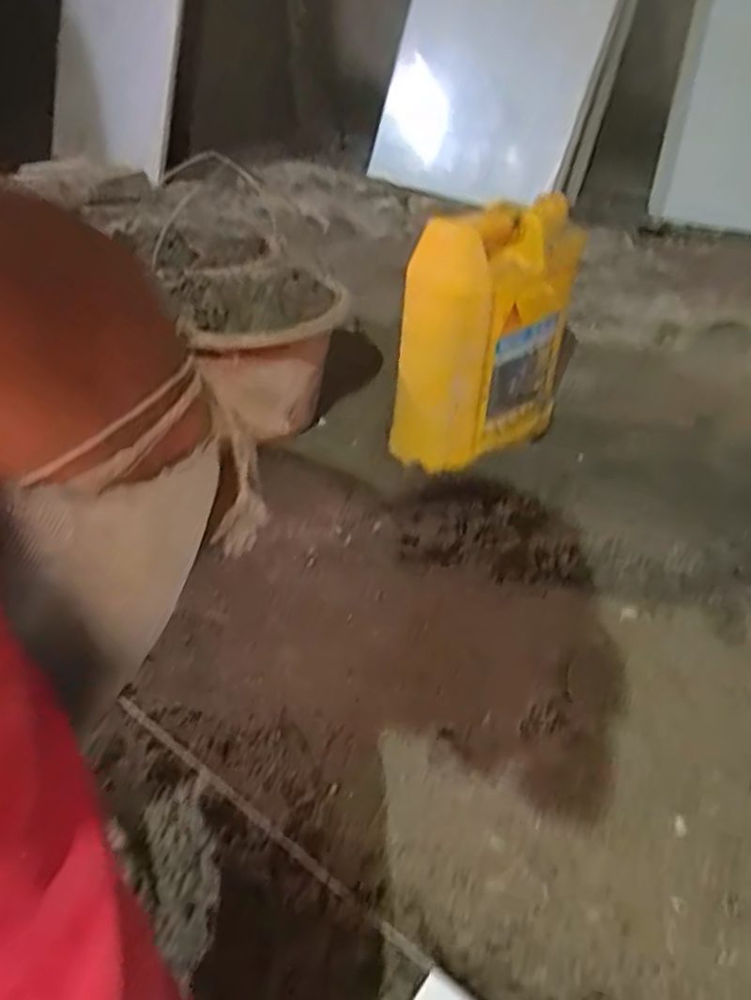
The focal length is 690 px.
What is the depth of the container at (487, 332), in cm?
79.7
